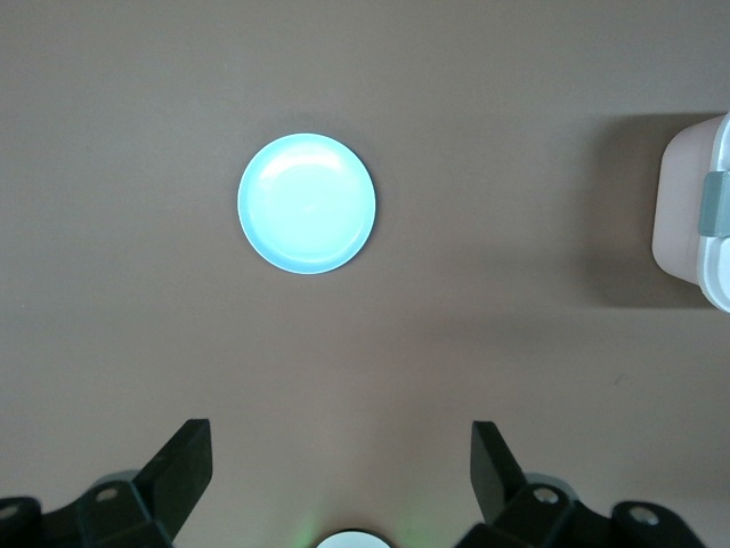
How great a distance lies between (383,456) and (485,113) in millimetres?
515

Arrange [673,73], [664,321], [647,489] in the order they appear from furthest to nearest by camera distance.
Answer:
[647,489] > [664,321] > [673,73]

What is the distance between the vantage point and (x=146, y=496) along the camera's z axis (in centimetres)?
11.2

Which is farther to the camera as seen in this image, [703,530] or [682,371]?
[703,530]

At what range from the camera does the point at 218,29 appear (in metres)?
0.572

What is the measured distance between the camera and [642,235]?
23.59 inches

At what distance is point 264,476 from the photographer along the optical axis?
27.29 inches

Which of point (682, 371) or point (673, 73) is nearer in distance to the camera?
point (673, 73)

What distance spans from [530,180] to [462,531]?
0.547 m

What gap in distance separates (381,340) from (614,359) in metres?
0.337

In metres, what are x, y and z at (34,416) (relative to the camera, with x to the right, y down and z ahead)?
(-0.526, 0.216, 0.690)

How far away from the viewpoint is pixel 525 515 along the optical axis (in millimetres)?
98

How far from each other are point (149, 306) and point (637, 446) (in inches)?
29.74

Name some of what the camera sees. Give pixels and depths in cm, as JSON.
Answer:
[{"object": "blue plate", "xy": [306, 202], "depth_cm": 60.5}]

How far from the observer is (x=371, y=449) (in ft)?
2.219

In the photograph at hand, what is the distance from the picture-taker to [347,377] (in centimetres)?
65.6

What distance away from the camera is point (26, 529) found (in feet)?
0.309

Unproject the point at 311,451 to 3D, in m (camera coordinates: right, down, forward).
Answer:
(-0.088, 0.266, 0.681)
